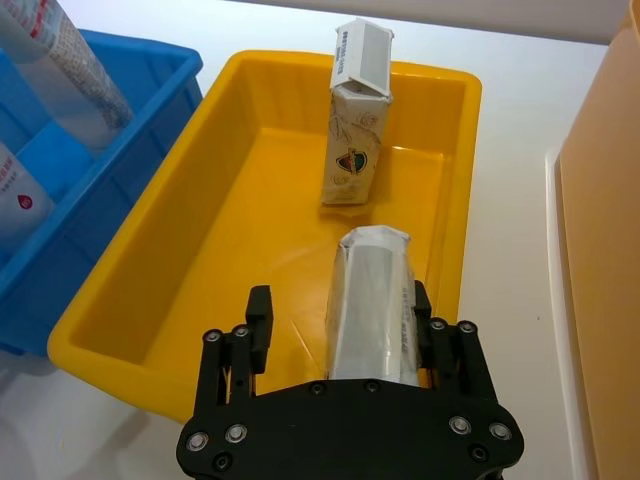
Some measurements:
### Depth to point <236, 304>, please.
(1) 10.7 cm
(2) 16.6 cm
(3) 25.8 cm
3

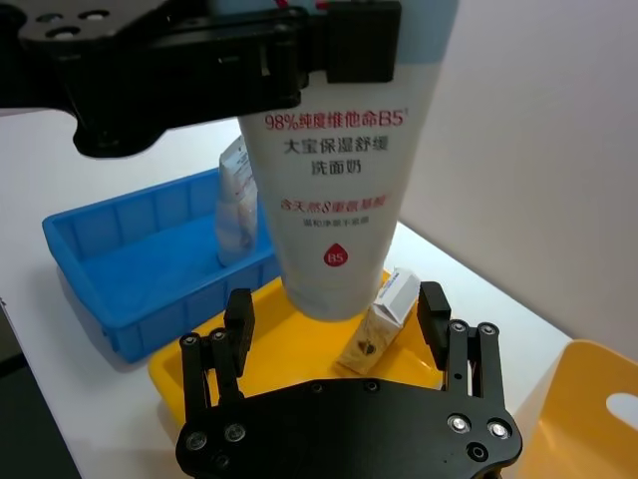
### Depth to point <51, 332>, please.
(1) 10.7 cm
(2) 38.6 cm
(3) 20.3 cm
2

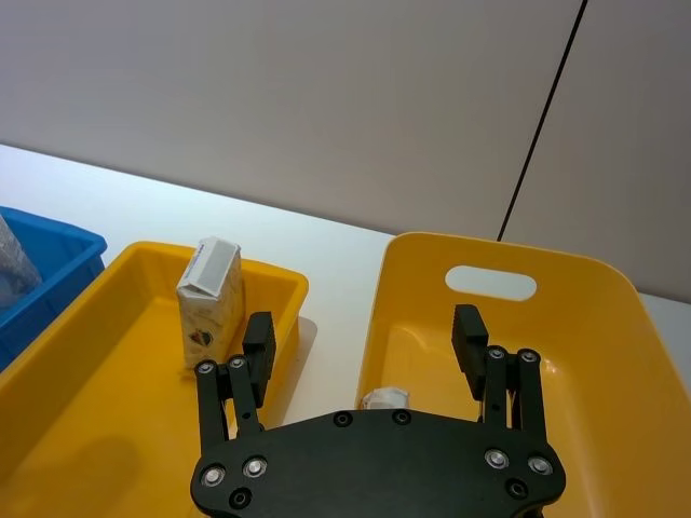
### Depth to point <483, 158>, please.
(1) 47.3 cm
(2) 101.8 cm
1

